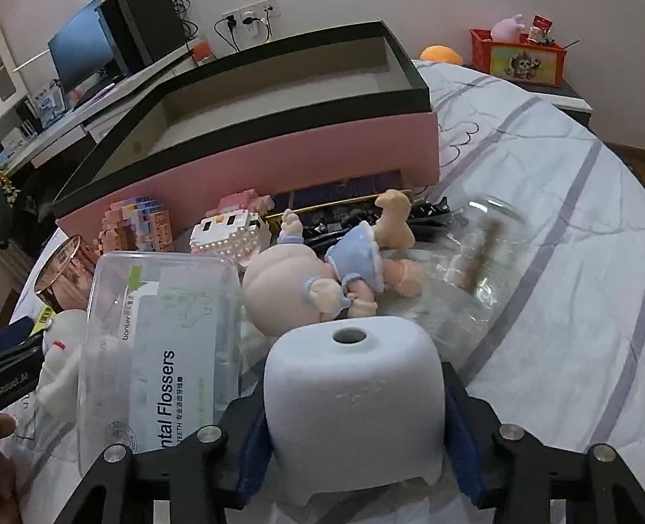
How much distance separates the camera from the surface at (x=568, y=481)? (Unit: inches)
2.0 in
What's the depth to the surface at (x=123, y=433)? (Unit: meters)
0.086 m
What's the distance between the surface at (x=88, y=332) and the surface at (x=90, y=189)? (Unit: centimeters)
13.7 cm
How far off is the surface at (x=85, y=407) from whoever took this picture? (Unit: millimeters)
86 mm
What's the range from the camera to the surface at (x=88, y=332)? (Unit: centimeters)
9.8 cm
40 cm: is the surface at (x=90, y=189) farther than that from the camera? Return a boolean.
false
